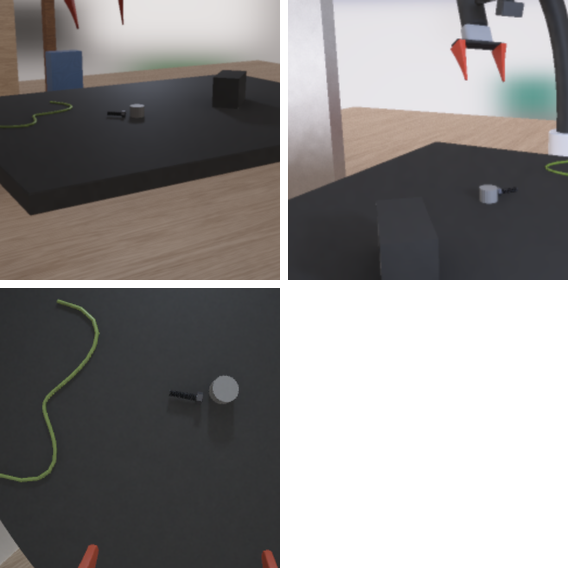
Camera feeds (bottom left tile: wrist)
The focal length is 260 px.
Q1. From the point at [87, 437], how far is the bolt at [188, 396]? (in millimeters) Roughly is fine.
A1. 120

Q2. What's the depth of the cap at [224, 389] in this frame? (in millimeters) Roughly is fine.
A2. 256

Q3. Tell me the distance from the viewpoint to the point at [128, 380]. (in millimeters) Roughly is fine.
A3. 286

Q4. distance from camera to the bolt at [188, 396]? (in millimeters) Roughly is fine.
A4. 271

